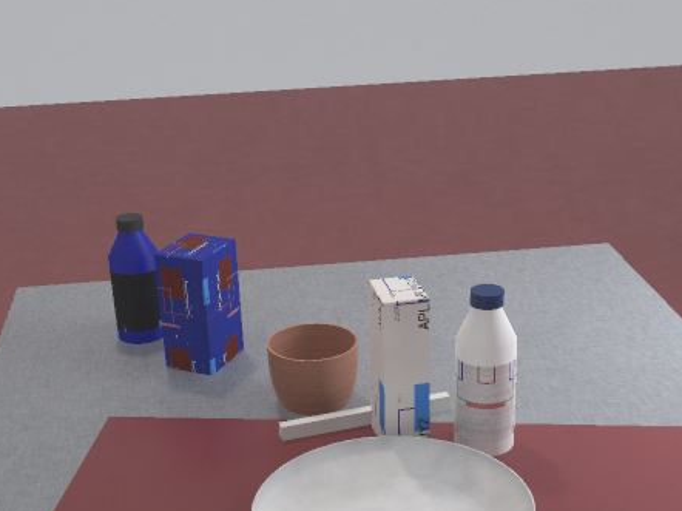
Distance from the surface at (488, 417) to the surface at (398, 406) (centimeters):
8.2
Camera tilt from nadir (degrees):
70
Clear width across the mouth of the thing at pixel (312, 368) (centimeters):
8.7
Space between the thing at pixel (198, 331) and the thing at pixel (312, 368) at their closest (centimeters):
8.2
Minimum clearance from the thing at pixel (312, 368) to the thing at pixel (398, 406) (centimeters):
4.0
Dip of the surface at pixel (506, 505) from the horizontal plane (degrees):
24
